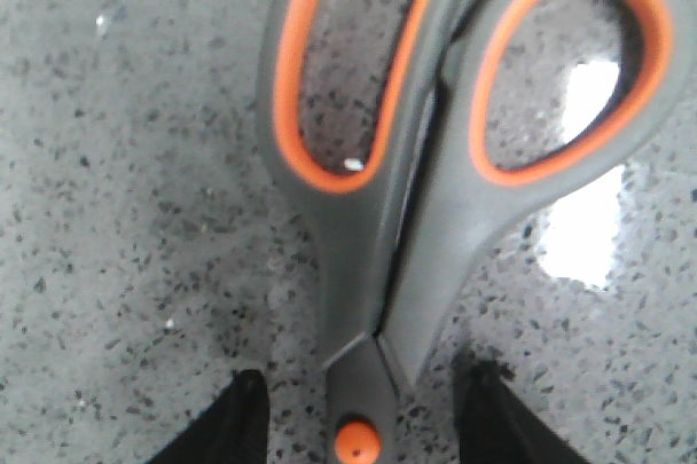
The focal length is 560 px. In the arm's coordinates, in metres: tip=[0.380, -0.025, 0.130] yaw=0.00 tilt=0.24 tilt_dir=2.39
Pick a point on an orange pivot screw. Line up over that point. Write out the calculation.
Orange pivot screw: pixel (358, 442)
Where the gripper would land: (371, 396)
Offset right in the picture ≈ -0.002 m
Offset up in the picture ≈ -0.010 m
Picture right, in the arm's axes = (cos(yaw), sin(yaw)) = (cos(0.00), sin(0.00)) = (1.000, 0.000)
Picture up, in the arm's axes = (-sin(yaw), cos(yaw)) = (0.000, 1.000)
Move = offset right × picture right + offset up × picture up = -0.002 × (1.000, 0.000) + (-0.010) × (0.000, 1.000) = (-0.002, -0.010) m
New position = tip + move = (0.380, -0.025) + (-0.002, -0.010) = (0.378, -0.035) m
Length of the move = √((-0.002)² + (-0.010)²) = 0.010 m
Lined up already (within 0.02 m)? 0.010 < 0.02, so yes
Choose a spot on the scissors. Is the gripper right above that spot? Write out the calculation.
Scissors: pixel (390, 229)
Where the gripper would land: (371, 396)
Offset right in the picture ≈ 0.002 m
Offset up in the picture ≈ 0.037 m
Picture right, in the arm's axes = (cos(yaw), sin(yaw)) = (cos(0.00), sin(0.00)) = (1.000, 0.000)
Picture up, in the arm's axes = (-sin(yaw), cos(yaw)) = (0.000, 1.000)
Move = offset right × picture right + offset up × picture up = 0.002 × (1.000, 0.000) + 0.037 × (0.000, 1.000) = (0.002, 0.037) m
New position = tip + move = (0.380, -0.025) + (0.002, 0.037) = (0.382, 0.012) m
Length of the move = √(0.002² + 0.037²) = 0.037 m
Lined up (within 0.02 m)? 0.037 ≥ 0.02, so no
